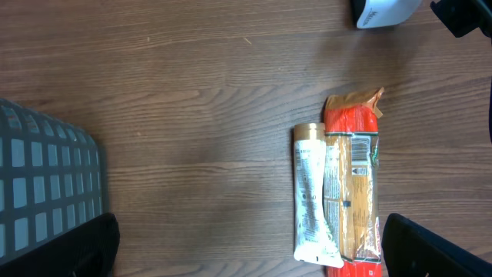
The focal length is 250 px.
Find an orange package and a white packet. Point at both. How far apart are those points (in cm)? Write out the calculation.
Orange package: pixel (352, 114), depth ≈ 36.9 cm
White packet: pixel (317, 250), depth ≈ 36.0 cm
Offset across the image ≈ 20.6 cm
Depth offset = 36.9 - 36.0 = 0.9 cm
Straight-line distance = √(offset across the image² + depth offset²) = √(20.6² + 0.9²) = 20.6 cm
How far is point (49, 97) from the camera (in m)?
0.428
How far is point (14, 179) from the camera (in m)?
0.219
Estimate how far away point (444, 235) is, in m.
0.399
